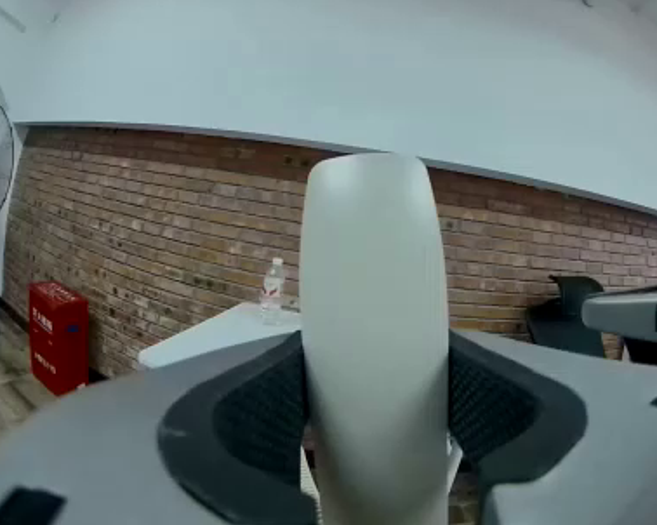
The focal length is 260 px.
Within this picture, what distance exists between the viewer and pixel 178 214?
1.17 meters

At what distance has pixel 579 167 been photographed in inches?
31.57

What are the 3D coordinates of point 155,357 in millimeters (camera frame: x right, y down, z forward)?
(-392, 226, 562)

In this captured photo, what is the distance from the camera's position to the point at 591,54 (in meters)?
0.71

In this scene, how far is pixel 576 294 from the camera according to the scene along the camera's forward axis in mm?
790

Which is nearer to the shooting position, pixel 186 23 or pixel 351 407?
pixel 351 407

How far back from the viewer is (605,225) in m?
0.92

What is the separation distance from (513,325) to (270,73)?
5.074ft

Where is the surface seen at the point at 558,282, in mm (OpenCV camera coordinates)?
(884, 121, 808)

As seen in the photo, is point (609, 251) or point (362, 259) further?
point (609, 251)

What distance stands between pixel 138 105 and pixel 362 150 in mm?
1121

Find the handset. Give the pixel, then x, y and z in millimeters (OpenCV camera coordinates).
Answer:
[372, 334], at (12, 21, 76)

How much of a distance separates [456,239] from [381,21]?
41.28 inches

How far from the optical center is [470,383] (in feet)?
0.23

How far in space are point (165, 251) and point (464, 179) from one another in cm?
141.1

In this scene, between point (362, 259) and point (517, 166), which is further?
point (517, 166)

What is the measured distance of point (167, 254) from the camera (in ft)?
3.88

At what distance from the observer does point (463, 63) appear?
2.697ft
